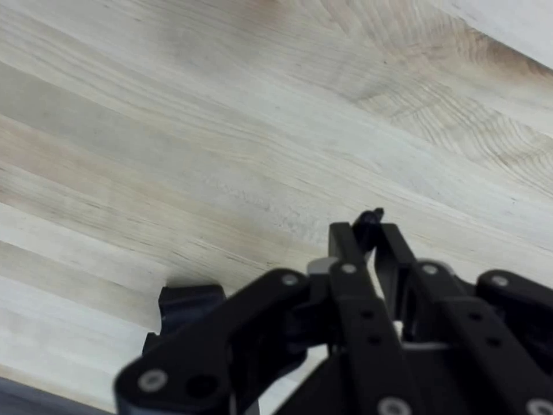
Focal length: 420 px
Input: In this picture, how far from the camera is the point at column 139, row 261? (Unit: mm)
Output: 415 millimetres
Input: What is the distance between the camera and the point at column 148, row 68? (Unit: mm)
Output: 330 millimetres
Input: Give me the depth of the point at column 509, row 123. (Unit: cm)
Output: 32.6 centimetres
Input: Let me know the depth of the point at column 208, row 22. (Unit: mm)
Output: 311 millimetres
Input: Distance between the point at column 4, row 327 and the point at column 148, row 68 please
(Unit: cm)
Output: 34.0 centimetres
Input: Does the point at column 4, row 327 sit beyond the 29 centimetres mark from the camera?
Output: yes
